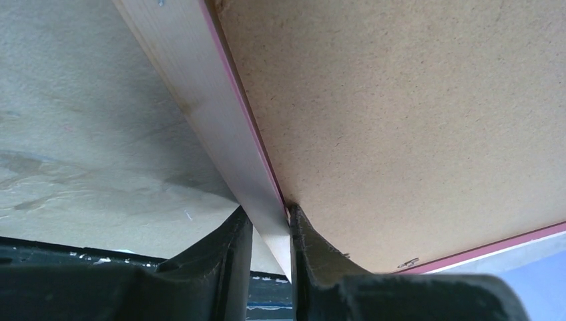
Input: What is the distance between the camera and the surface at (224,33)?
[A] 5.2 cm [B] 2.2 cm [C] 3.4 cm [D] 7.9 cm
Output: [D]
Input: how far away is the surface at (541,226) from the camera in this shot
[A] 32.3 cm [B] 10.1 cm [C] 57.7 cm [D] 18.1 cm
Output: [A]
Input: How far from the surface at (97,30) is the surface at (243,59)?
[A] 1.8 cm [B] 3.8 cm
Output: [B]
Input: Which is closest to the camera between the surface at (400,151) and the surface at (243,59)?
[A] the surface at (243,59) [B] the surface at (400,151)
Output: [A]
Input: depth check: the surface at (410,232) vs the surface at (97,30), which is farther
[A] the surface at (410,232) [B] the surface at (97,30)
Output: [A]
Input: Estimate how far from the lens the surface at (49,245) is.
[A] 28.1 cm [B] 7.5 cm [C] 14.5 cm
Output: [C]
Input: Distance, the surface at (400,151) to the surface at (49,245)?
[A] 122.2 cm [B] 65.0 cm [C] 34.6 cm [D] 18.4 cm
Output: [D]
